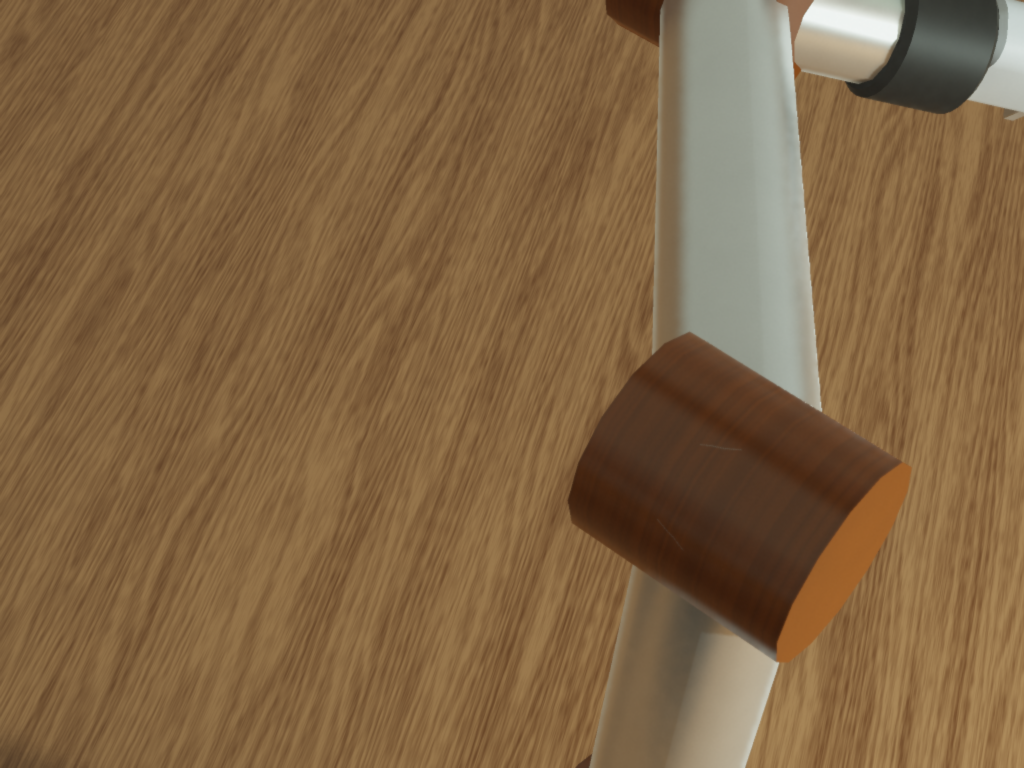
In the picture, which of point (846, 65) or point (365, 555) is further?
point (365, 555)

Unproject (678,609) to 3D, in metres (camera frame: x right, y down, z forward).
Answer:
(0.048, 0.065, 0.551)

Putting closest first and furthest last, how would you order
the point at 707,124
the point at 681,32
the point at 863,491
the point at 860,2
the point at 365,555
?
the point at 863,491, the point at 707,124, the point at 681,32, the point at 860,2, the point at 365,555

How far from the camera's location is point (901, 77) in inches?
31.01

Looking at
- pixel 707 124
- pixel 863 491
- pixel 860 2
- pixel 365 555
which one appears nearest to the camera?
pixel 863 491

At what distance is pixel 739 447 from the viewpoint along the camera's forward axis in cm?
51.6

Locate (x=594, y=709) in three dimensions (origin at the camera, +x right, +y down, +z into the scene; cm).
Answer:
(4.2, 16.4, 96.3)

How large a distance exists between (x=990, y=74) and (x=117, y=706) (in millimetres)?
515

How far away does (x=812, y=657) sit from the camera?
98.8 centimetres

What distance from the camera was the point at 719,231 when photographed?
604 mm

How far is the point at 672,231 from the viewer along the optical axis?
0.622 metres

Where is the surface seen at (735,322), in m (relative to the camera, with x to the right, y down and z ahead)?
(0.066, -0.018, 0.567)

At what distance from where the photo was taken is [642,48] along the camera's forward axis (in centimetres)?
129.4

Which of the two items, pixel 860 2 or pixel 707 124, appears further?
pixel 860 2

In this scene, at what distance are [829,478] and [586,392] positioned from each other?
588 millimetres

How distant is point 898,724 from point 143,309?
491mm

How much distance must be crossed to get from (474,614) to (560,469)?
10.7 cm

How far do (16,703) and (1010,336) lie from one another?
0.605 meters

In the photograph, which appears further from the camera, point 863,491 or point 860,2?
point 860,2

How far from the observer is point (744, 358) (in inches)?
21.81

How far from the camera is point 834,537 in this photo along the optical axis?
19.83 inches

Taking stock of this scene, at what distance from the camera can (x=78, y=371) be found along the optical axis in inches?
42.88

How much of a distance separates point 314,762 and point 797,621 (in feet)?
1.528
